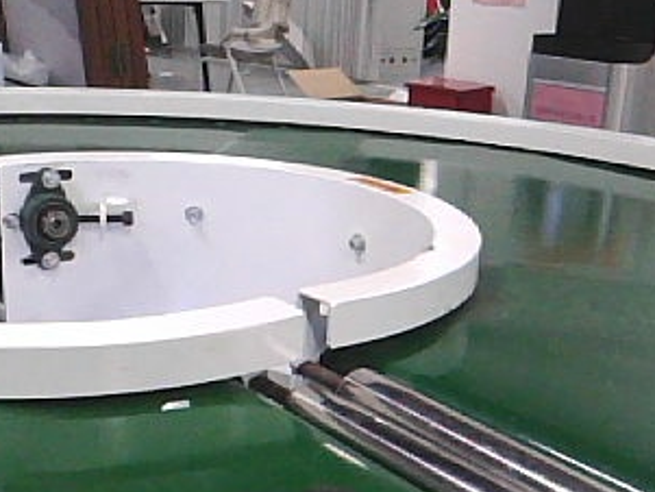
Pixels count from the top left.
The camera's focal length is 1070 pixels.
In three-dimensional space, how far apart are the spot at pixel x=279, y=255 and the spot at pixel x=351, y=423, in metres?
around 0.535 metres
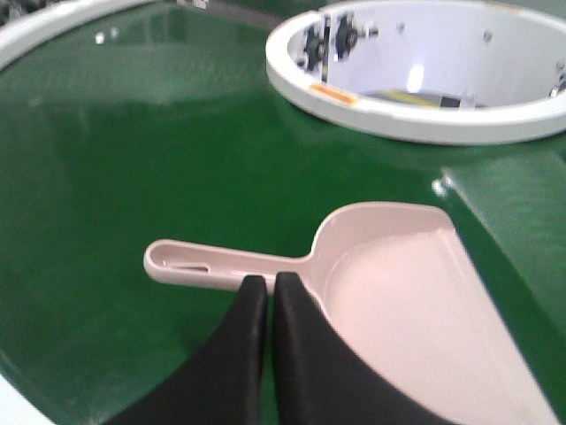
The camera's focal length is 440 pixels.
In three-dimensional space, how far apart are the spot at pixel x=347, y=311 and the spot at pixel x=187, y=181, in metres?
around 0.261 metres
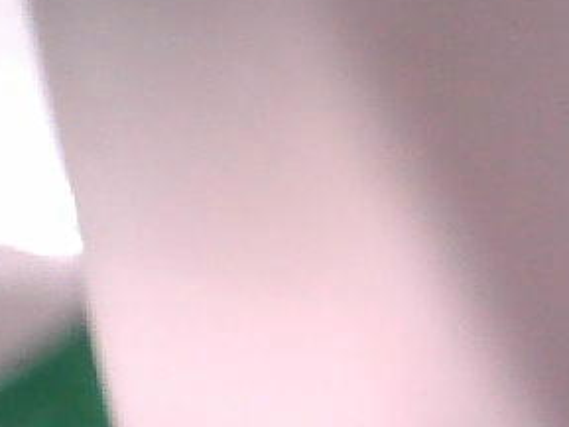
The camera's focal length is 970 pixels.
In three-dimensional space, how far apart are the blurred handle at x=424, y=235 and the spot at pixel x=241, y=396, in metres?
around 0.017 metres
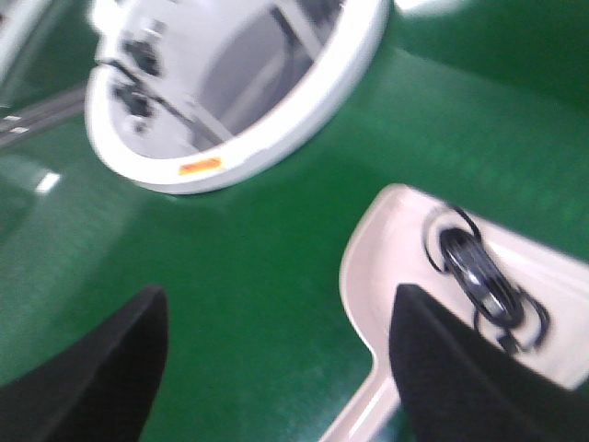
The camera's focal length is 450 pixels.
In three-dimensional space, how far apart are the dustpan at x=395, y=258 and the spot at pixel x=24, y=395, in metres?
around 0.423 metres
